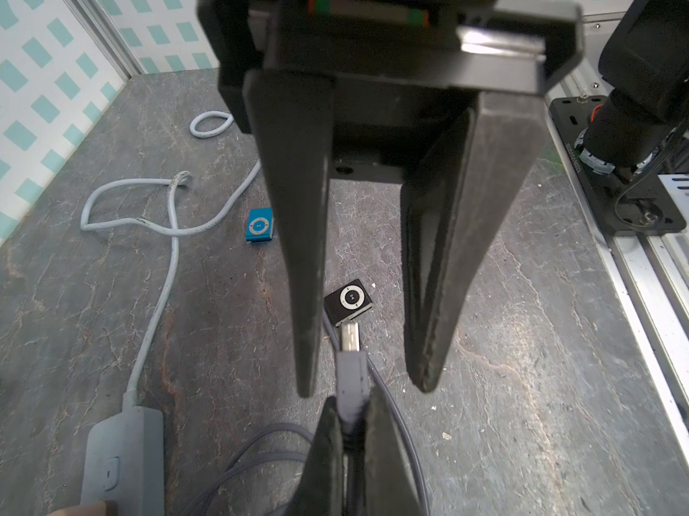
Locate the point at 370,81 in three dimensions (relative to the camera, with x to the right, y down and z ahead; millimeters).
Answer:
(6, -40, 68)

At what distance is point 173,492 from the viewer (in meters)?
0.230

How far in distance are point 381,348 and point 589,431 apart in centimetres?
16.1

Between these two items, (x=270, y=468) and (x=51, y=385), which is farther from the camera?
(x=51, y=385)

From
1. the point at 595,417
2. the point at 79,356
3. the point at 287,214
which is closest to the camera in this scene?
the point at 287,214

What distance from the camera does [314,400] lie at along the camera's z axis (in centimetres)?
24.7

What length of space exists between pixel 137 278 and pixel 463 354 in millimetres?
350

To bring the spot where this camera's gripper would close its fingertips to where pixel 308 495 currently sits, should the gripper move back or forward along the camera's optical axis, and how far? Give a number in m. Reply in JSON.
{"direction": "back", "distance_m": 0.035}

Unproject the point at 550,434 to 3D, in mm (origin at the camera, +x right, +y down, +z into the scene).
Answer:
(153, 122, 213)

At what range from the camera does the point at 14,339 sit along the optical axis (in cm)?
31.5

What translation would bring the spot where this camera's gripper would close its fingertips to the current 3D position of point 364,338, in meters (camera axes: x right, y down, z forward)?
(0.016, 0.020, 0.169)

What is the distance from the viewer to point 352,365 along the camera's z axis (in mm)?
90

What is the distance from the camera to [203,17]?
0.230ft

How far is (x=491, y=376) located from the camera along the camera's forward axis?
0.237 metres

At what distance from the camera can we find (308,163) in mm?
70

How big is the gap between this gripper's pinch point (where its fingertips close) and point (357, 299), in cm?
17.7

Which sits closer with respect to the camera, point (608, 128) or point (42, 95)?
point (608, 128)

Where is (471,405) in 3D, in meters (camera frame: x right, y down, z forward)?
(0.101, 0.109, 0.229)

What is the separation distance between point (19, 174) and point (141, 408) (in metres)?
0.445

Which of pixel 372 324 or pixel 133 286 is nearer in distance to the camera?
pixel 372 324

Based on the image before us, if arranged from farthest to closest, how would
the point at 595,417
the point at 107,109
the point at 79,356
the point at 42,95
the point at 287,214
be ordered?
the point at 107,109 → the point at 42,95 → the point at 79,356 → the point at 595,417 → the point at 287,214

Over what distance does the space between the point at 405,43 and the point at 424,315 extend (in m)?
0.068

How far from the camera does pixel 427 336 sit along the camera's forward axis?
8.5 cm

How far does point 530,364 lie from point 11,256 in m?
0.596

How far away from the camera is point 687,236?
26.7 cm

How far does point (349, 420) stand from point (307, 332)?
2.7cm

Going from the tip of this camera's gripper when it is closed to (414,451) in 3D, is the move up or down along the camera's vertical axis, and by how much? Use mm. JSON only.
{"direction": "down", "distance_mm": 88}
